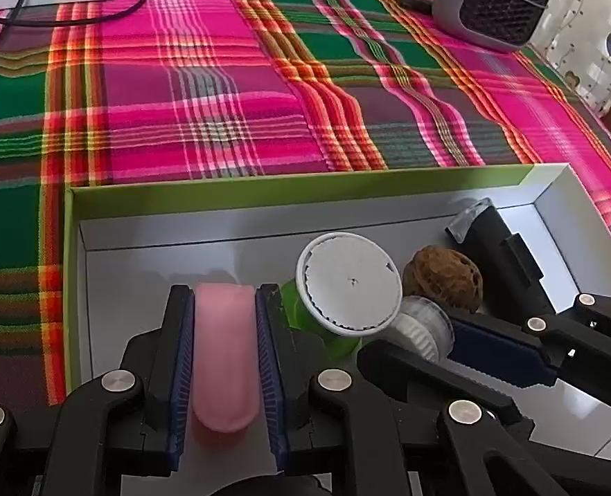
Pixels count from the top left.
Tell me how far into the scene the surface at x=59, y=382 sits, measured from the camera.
11.0 centimeters
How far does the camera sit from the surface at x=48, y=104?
16.3 centimeters
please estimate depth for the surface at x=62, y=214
13.9 centimeters
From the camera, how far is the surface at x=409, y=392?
11.7 centimeters
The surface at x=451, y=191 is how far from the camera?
17.8 centimeters
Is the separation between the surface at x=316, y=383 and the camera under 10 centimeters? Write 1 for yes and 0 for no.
1
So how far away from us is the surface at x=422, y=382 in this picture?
11.6 centimeters
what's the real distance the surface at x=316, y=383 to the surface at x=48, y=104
17.1 centimeters
